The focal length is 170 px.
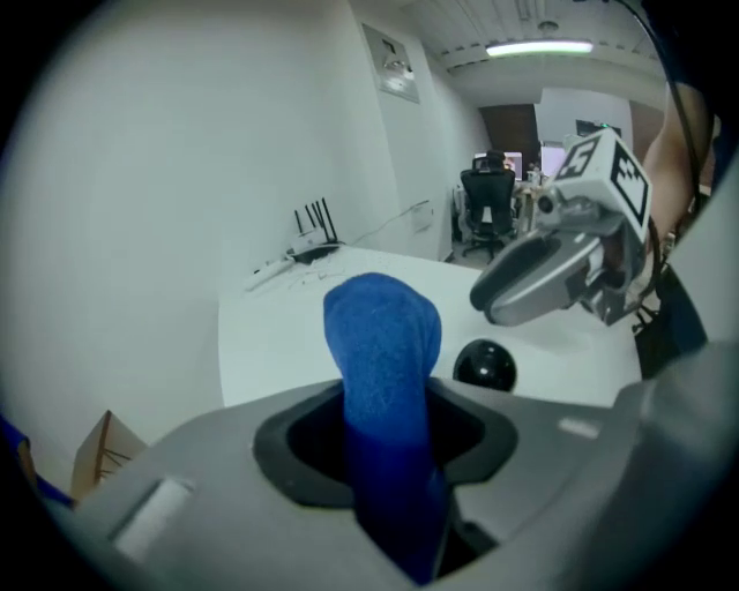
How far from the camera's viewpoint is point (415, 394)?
0.082 m

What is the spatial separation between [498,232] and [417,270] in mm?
1650

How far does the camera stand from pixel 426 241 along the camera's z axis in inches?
53.45

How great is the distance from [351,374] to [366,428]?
0.030m

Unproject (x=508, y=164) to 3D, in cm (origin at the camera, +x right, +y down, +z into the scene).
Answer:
(158.1, -153.8, 146.6)

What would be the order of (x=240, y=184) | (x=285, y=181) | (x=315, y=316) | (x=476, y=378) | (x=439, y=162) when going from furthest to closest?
(x=439, y=162)
(x=285, y=181)
(x=240, y=184)
(x=315, y=316)
(x=476, y=378)

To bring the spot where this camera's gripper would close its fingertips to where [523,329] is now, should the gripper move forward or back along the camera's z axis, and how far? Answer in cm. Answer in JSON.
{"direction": "forward", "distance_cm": 13.3}

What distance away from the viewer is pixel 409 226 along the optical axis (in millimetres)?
1133

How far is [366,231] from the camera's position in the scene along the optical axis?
3.830 ft

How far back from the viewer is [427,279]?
42.1cm

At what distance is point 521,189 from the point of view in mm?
1490

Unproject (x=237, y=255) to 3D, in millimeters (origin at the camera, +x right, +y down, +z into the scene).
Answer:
(-610, -169, 642)

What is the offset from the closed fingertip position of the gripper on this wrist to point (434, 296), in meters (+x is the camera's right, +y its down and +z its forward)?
(0.121, -0.048, 0.256)

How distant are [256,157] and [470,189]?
1649mm

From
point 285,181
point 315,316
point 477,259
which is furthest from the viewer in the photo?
point 477,259

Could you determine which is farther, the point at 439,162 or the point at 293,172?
the point at 439,162

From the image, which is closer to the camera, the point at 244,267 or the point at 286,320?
the point at 286,320

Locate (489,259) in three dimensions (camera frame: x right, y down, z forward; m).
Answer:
(1.253, -0.382, 1.700)

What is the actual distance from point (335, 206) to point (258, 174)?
448 millimetres

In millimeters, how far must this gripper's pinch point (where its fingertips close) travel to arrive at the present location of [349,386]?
32

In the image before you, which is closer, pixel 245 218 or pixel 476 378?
pixel 476 378

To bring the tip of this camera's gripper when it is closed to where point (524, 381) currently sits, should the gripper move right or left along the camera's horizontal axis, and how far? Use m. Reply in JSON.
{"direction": "right", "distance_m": 0.197}

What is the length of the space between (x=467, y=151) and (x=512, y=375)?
110.25 inches

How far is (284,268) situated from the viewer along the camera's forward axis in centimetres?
67.7

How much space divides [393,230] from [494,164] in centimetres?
121.7

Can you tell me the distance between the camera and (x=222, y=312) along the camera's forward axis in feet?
1.693

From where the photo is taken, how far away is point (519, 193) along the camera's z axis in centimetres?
150.3
